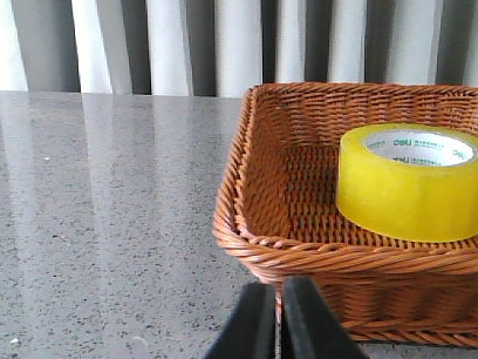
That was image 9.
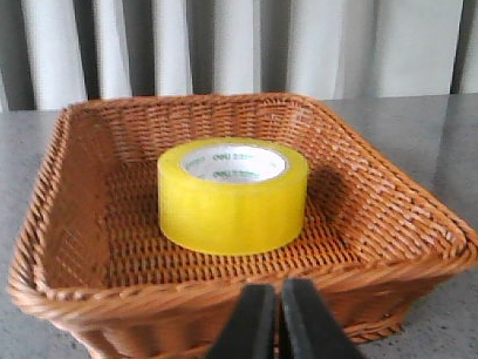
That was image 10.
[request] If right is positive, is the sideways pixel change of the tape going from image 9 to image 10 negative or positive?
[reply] Negative.
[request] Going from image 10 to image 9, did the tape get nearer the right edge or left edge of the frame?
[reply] Right edge.
